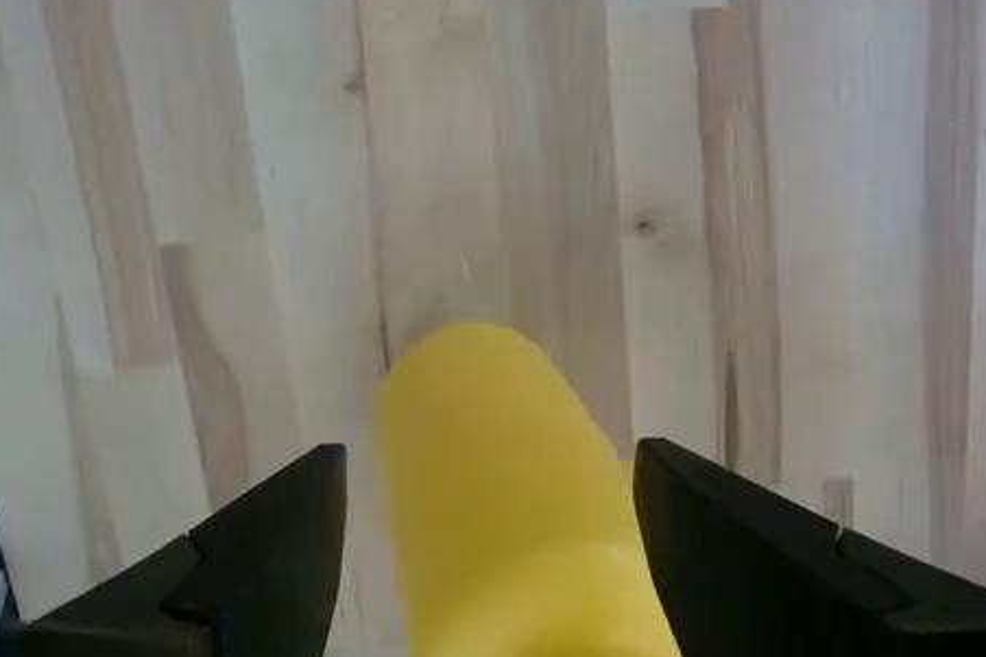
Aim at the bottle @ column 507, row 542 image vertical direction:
Down.
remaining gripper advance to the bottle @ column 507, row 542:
3.7 cm.
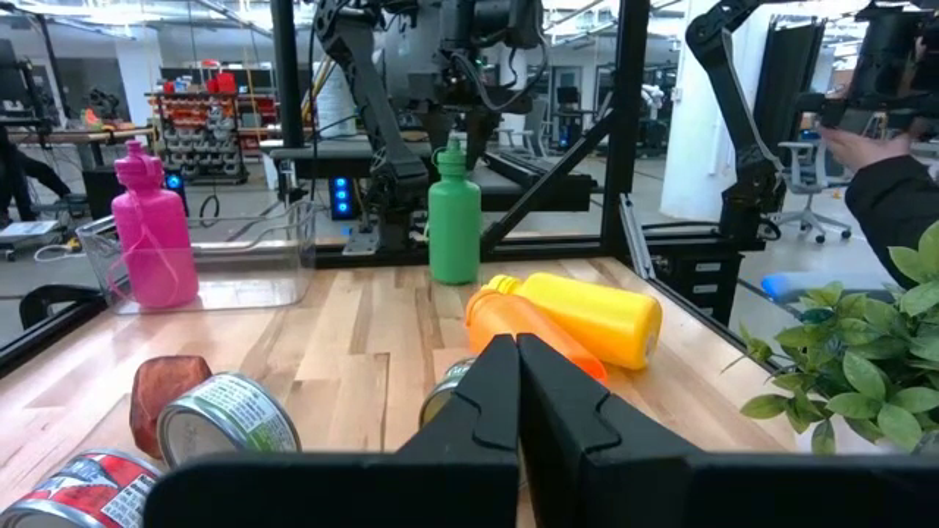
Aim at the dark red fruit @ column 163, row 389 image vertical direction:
Down.
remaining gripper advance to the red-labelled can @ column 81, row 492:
6.3 cm.
